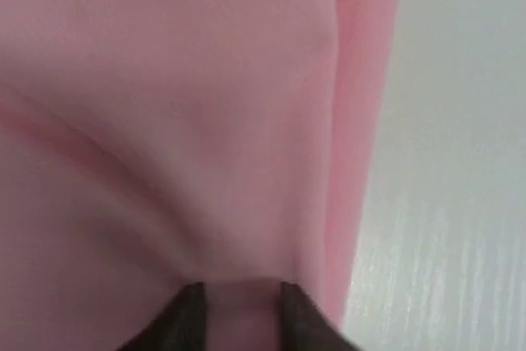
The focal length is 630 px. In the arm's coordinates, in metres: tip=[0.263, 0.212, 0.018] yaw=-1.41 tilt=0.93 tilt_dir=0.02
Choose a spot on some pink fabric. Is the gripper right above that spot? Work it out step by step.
Pink fabric: pixel (59, 84)
Going straight down, the gripper lands at: (237, 297)
Offset right in the image ≈ -0.041 m
Offset up in the image ≈ 0.048 m
Image right, in the arm's axes = (cos(yaw), sin(yaw)) = (cos(-1.41), sin(-1.41)) = (0.160, -0.987)
Image up, in the arm's axes = (-sin(yaw), cos(yaw)) = (0.987, 0.160)
Move = offset right × image right + offset up × image up = -0.041 × (0.160, -0.987) + 0.048 × (0.987, 0.160) = (0.041, 0.048) m
Target = tip + move = (0.263, 0.212) + (0.041, 0.048) = (0.304, 0.260) m
Distance to move = √(0.041² + 0.048²) = 0.063 m
Lined up (within 0.02 m)? 0.063 ≥ 0.02, so no
